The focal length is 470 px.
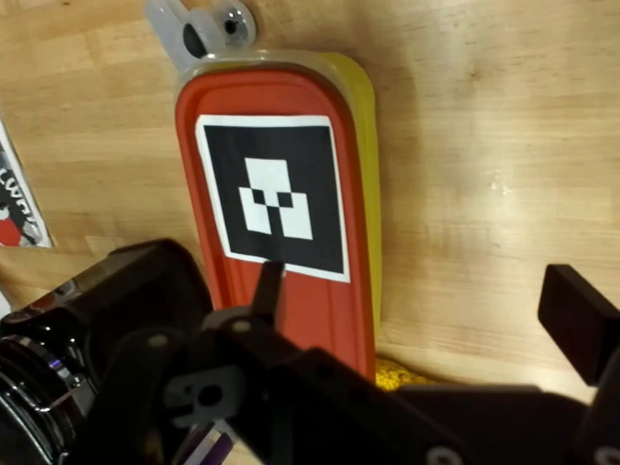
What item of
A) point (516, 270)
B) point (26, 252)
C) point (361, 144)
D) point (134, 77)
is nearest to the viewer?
point (361, 144)

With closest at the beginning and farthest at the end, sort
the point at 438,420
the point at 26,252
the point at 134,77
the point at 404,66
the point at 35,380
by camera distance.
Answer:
the point at 438,420 < the point at 404,66 < the point at 35,380 < the point at 134,77 < the point at 26,252

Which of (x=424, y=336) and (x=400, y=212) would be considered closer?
(x=400, y=212)

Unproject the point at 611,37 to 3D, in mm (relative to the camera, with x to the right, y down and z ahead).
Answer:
(148, -96, 228)

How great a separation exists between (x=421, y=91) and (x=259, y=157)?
0.344 feet

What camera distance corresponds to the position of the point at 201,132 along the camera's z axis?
0.927ft

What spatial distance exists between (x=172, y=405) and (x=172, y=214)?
1.126ft

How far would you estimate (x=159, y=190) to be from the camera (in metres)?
0.421

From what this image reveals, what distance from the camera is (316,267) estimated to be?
0.282 meters

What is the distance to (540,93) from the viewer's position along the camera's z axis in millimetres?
252

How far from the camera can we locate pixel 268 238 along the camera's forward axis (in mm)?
292

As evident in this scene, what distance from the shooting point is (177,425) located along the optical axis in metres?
0.106

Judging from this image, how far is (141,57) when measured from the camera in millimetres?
363

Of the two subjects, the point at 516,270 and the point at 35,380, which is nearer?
the point at 516,270

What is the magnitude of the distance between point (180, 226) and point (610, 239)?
331 mm

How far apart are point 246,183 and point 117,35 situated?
182 millimetres

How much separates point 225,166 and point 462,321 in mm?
197

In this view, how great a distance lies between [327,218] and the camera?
262 mm

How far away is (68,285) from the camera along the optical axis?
41.6 centimetres

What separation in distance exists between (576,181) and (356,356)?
16.4 centimetres

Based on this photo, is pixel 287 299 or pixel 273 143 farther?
pixel 287 299

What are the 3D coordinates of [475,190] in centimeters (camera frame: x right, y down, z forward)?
(10.2, -2.6, 29.1)

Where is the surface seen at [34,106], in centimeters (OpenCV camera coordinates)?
(-25.3, -11.6, 44.5)
